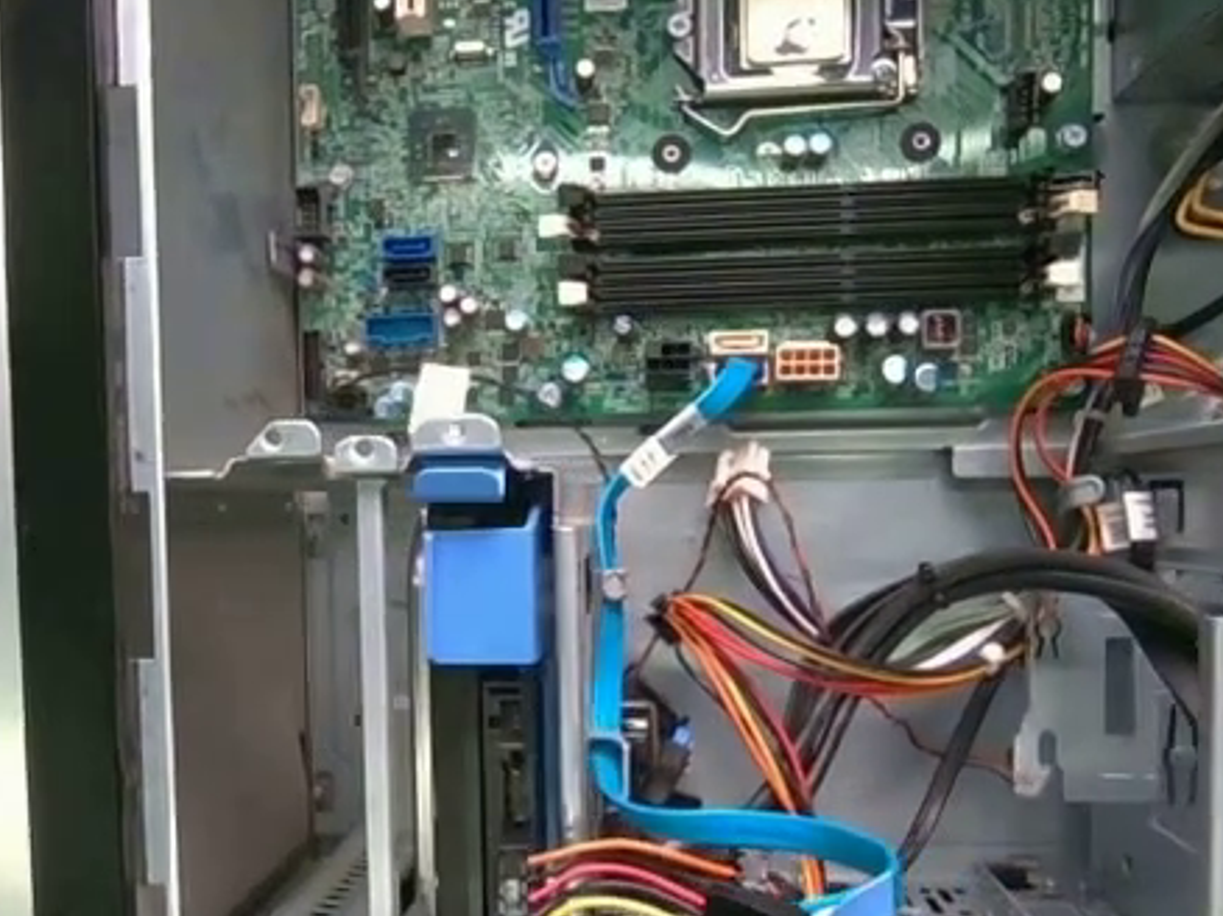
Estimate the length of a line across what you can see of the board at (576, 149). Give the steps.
True size ≈ 24.7 cm
Edges: (297, 149), (1090, 149)
Size in the image = 1090 - 297 = 793 px
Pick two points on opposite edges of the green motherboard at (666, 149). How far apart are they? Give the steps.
True size ≈ 24.7 cm
Edges: (297, 149), (1090, 149)
Size in the image = 1090 - 297 = 793 px
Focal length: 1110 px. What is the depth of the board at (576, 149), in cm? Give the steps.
Depth = focal length * true size / size in the image = 1110 * 24.7 / 793 = 34.6 cm
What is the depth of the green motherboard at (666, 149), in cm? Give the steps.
Depth = focal length * true size / size in the image = 1110 * 24.7 / 793 = 34.6 cm
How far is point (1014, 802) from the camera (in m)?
0.357
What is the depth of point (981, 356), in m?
0.339
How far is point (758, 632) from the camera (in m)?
0.297
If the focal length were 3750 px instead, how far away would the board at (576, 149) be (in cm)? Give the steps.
Depth = focal length * true size / size in the image = 3750 * 24.7 / 793 = 116.8 cm
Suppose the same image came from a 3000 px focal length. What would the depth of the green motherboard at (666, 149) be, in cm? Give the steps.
Depth = focal length * true size / size in the image = 3000 * 24.7 / 793 = 93.4 cm
